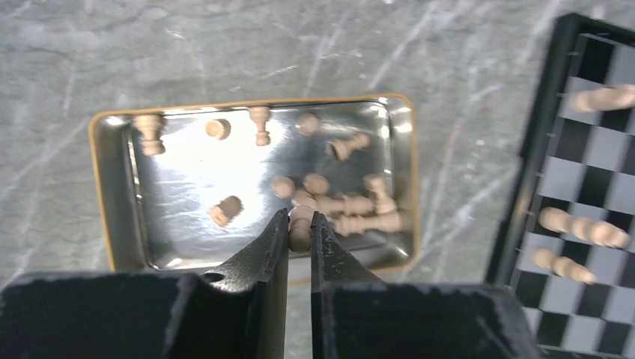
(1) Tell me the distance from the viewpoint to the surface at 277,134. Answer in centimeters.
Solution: It's 23.9 cm away.
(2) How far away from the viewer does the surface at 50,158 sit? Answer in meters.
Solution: Approximately 0.223 m.
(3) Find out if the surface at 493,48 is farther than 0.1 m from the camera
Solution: yep
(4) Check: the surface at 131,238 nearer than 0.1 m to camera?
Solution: nope
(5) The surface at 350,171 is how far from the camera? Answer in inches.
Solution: Maybe 9.8 in.
